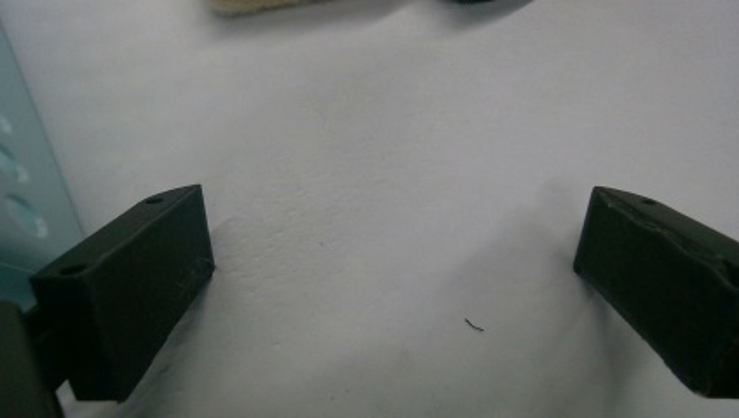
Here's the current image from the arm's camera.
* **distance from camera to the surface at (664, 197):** 10.6 centimeters
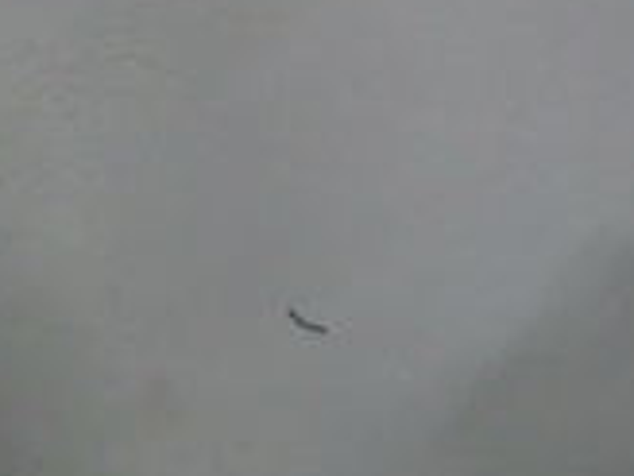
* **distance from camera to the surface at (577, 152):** 11.1 centimeters
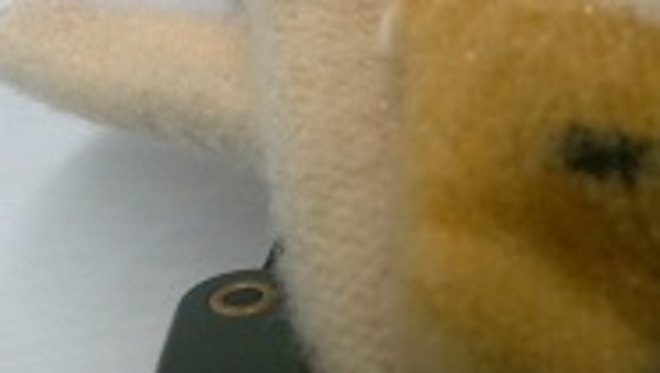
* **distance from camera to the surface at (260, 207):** 13.4 centimeters
